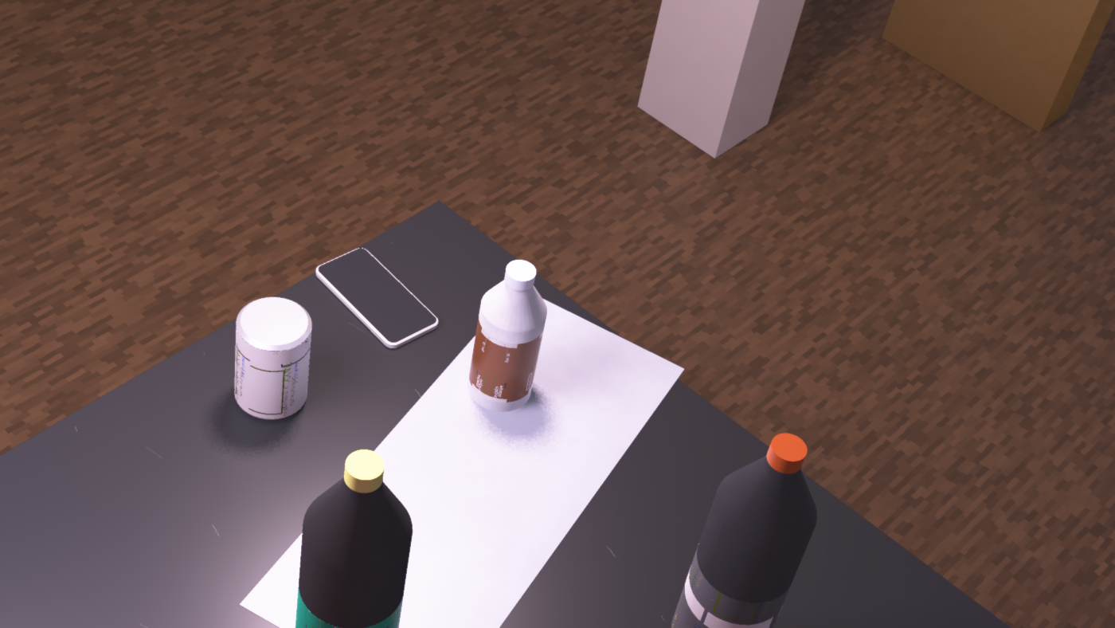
In the depth comparison of the spot at pixel x=248, y=327 and the bottle at pixel x=354, y=551, the closer one is the bottle at pixel x=354, y=551.
As for the spot at pixel x=773, y=575 and the can at pixel x=272, y=358, the farther away is the can at pixel x=272, y=358.
The depth of the spot at pixel x=401, y=273 is 1.9 metres.
